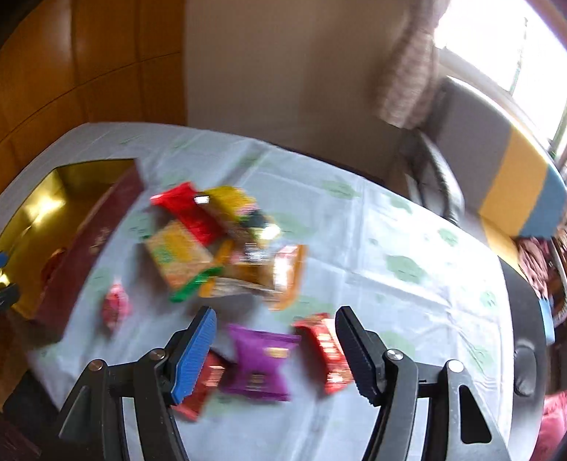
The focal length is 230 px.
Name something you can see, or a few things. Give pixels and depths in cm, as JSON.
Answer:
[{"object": "red-and-orange wrapper", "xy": [328, 356], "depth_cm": 17.7}, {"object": "purple foil packet", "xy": [260, 363], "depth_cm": 15.3}, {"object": "dark red packet", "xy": [203, 381], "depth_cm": 14.4}]

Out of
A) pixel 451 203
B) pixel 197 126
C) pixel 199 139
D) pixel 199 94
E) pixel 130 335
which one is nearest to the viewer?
pixel 130 335

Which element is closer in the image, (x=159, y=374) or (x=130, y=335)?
(x=159, y=374)

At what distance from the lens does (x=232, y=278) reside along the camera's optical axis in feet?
0.660

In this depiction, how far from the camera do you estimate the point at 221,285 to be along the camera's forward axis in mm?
202

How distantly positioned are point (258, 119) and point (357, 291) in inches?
51.86

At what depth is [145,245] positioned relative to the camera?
0.241 m

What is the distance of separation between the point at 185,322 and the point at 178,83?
1.556 metres

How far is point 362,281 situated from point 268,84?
49.55 inches

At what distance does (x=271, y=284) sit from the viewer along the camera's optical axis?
19.0cm

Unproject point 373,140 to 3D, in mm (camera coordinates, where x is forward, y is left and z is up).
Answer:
(1142, -509, 516)

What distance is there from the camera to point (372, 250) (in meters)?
0.293

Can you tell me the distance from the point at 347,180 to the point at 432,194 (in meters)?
0.684

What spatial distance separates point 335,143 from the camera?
124.1 centimetres

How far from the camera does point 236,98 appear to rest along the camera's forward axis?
4.004 feet

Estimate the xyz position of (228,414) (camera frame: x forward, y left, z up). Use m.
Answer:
(0.140, 0.046, -0.155)

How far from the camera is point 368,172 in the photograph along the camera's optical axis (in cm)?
128.8

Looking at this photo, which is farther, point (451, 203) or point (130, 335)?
point (451, 203)
